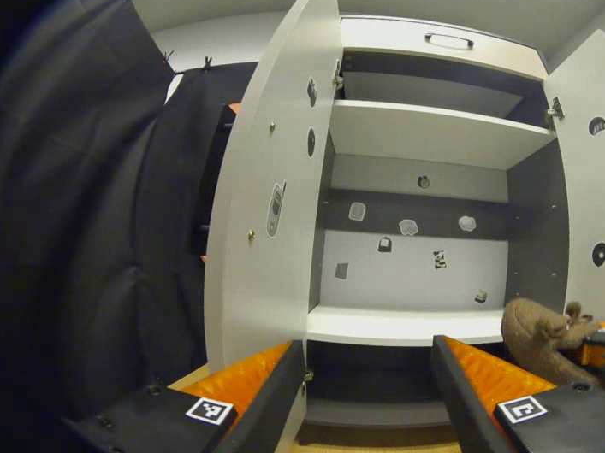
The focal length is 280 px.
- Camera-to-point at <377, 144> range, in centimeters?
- 61.0 cm
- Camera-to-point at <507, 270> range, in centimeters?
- 57.9 cm
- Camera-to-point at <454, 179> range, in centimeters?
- 65.1 cm
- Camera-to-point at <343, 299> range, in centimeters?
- 69.4 cm
